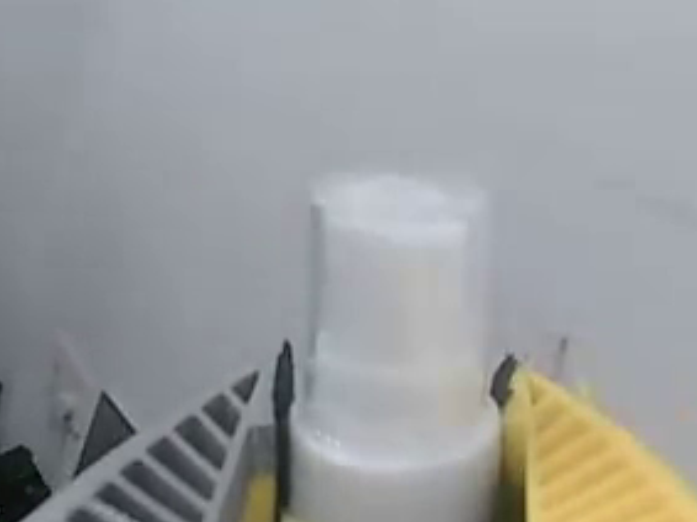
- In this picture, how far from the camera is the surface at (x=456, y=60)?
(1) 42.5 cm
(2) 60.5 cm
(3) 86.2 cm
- (3) 86.2 cm
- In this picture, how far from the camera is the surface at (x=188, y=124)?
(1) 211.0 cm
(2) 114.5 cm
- (2) 114.5 cm
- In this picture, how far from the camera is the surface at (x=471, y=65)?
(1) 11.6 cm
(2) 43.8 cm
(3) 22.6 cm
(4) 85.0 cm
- (4) 85.0 cm
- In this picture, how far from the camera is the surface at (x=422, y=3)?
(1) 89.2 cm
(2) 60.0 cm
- (1) 89.2 cm
